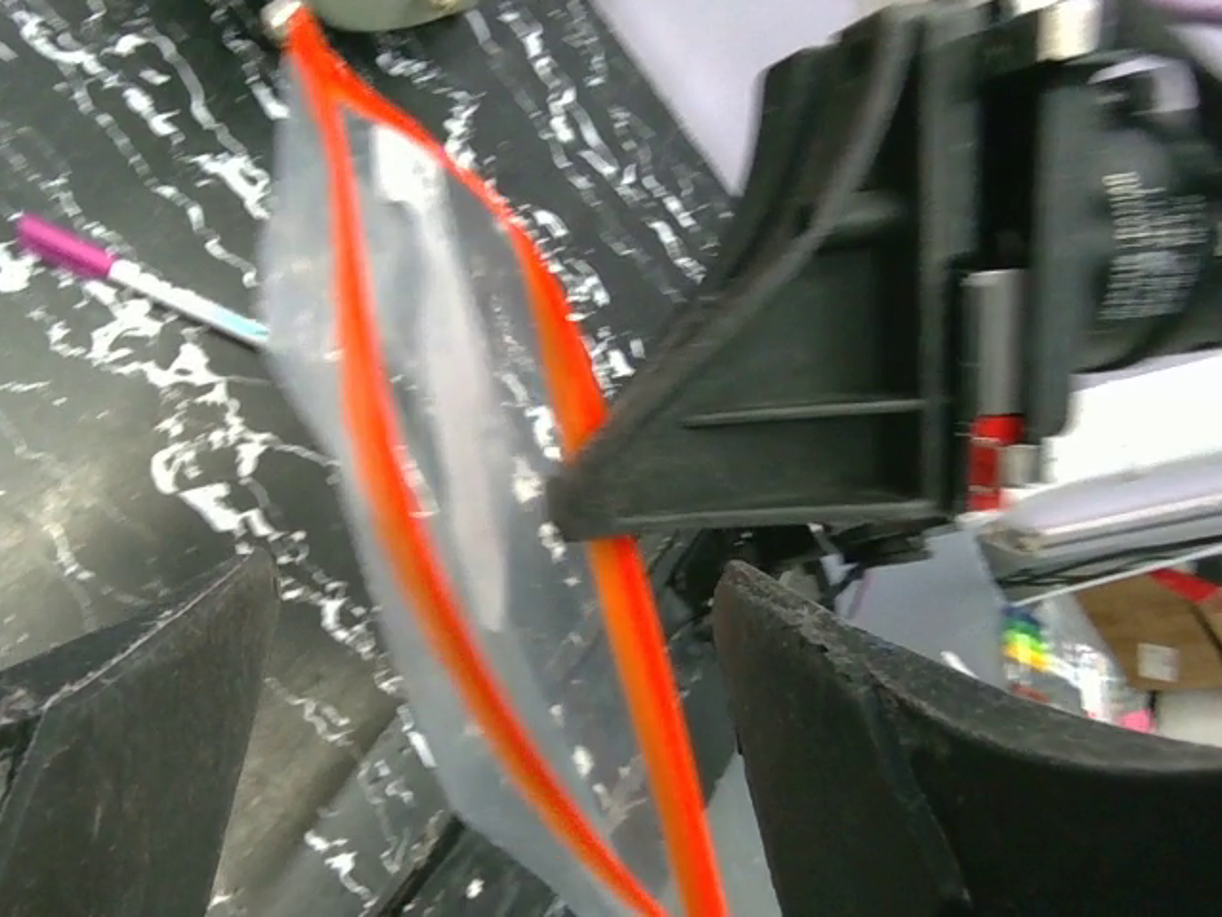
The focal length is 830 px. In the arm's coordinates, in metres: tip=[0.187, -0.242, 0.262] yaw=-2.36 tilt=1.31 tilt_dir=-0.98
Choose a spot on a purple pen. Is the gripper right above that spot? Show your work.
Purple pen: pixel (52, 243)
Where the gripper would land: (147, 693)
Error right in the image ≈ -0.072 m
Error up in the image ≈ 0.189 m
Image right, in the arm's axes = (cos(yaw), sin(yaw)) = (cos(-2.36), sin(-2.36)) = (-0.710, -0.704)
Image up, in the arm's axes = (-sin(yaw), cos(yaw)) = (0.704, -0.710)
Move = error right × image right + error up × image up = -0.072 × (-0.710, -0.704) + 0.189 × (0.704, -0.710) = (0.184, -0.084) m
Goal = tip + move = (0.187, -0.242) + (0.184, -0.084) = (0.371, -0.326) m
Length of the move = √(0.184² + (-0.084)²) = 0.202 m
Lined up (within 0.02 m)? 0.202 ≥ 0.02, so no
